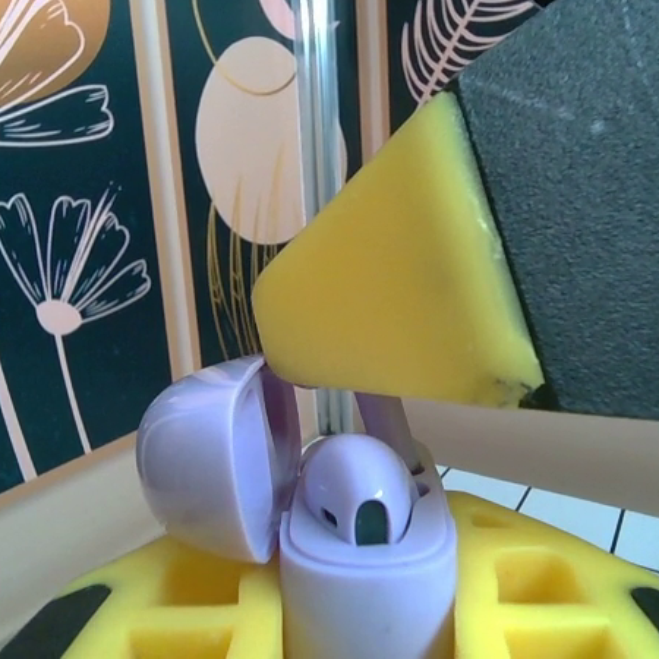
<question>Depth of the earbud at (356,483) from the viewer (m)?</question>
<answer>The camera is 0.065 m from the earbud at (356,483).</answer>
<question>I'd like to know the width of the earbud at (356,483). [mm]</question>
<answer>Close to 14 mm.</answer>
